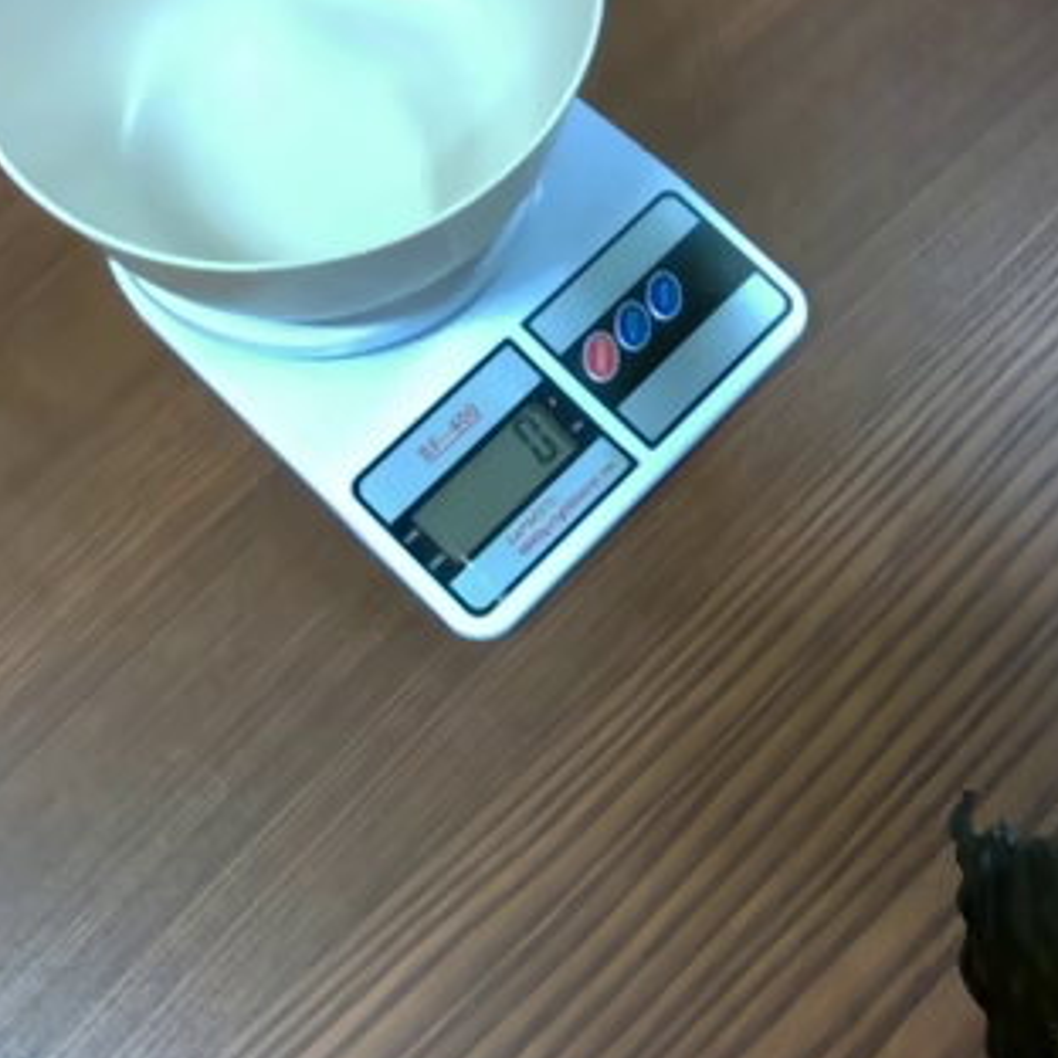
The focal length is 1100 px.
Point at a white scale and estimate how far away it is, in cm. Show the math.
Position in the image: (486, 418)
Edge pixels: (296, 466), (627, 135)
Size in pixels = √((627 − 296)² + (466 − 135)²) = 468 px
Real size ≈ 15.0 cm
Distance = focal length × real size ÷ size in pixels = 1100 × 15.0 ÷ 468 = 35.3 cm
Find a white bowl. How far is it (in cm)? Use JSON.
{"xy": [276, 55], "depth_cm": 34.4}
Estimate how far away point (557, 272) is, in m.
0.34
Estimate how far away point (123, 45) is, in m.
0.33
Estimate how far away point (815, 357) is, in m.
0.35
